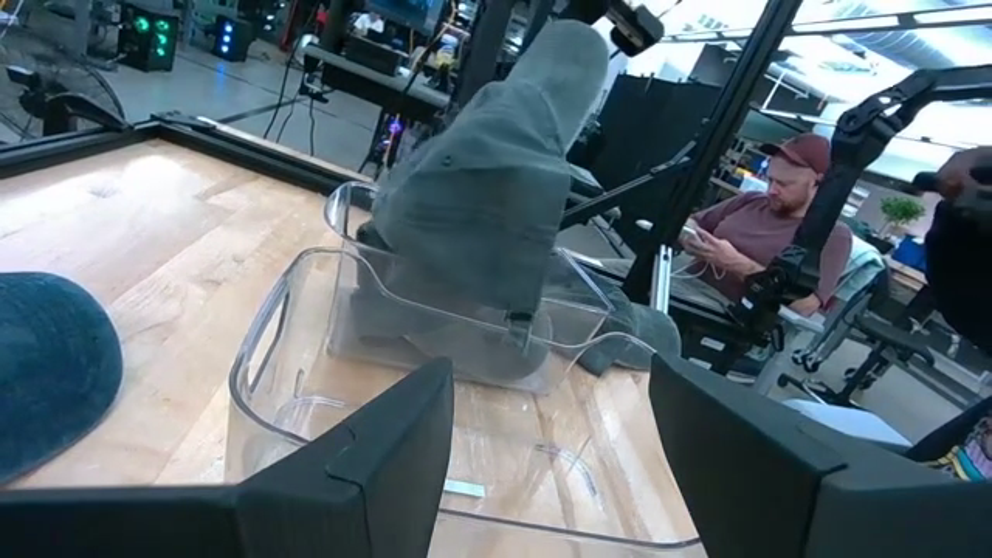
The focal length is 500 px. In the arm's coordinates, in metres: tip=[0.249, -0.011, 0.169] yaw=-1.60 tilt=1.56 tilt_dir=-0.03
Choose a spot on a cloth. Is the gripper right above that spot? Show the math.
Cloth: pixel (59, 346)
Where the gripper would land: below the image
Offset right in the image: about -0.202 m
Offset up in the image: about 0.135 m
Image right, in the arm's axes = (cos(yaw), sin(yaw)) = (cos(-1.60), sin(-1.60)) = (-0.029, -1.000)
Image up, in the arm's axes = (-sin(yaw), cos(yaw)) = (1.000, -0.029)
Move = offset right * image right + offset up * image up = -0.202 * (-0.029, -1.000) + 0.135 * (1.000, -0.029) = (0.141, 0.198) m
Goal = tip + move = (0.249, -0.011) + (0.141, 0.198) = (0.390, 0.187) m
Length of the move = sqrt(0.141^2 + 0.198^2) = 0.243 m
Lined up (within 0.02 m)? 0.243 >= 0.02, so no
